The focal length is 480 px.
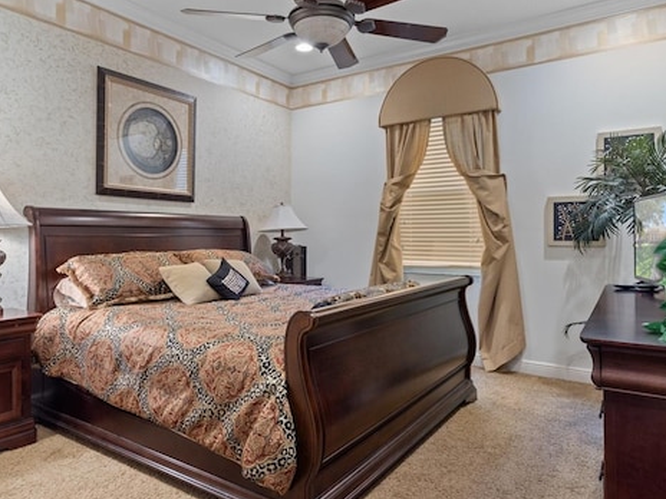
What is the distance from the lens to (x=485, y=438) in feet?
9.50

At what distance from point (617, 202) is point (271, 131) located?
340 cm

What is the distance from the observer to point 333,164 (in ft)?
17.1

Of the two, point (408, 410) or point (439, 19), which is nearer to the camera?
point (408, 410)

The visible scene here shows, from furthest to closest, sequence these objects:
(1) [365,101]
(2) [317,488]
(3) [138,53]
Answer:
(1) [365,101], (3) [138,53], (2) [317,488]

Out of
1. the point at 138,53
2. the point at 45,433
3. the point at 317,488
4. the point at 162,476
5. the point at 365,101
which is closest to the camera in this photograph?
the point at 317,488

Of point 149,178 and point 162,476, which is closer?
point 162,476

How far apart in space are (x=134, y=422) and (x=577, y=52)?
13.7ft

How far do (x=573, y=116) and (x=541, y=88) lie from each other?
0.36 meters

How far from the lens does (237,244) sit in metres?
4.69

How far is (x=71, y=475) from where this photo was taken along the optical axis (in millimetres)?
2355

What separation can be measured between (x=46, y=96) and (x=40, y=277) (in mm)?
1256

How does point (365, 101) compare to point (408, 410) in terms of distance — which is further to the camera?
point (365, 101)

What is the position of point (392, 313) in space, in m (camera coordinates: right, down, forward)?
(0.31, 0.34, 2.57)

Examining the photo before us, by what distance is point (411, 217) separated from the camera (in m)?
4.85

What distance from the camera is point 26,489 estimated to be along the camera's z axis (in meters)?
2.22

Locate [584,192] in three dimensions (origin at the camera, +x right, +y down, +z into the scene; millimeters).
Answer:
(1978, -451, 3874)

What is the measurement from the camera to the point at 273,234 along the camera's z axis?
5.27 meters

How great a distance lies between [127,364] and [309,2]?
1983 millimetres

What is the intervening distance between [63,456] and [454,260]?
11.5 feet

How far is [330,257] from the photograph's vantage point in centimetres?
529

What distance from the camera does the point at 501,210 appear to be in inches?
166

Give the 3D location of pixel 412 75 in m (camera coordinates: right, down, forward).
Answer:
(0.77, -1.70, 4.65)
